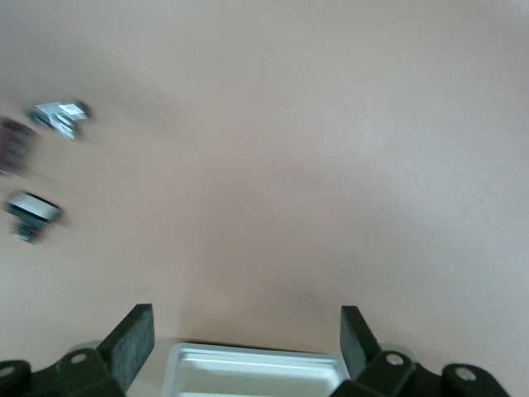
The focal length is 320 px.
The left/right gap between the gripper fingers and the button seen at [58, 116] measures 23 cm to the left.
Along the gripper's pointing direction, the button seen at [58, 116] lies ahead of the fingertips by 21 cm.
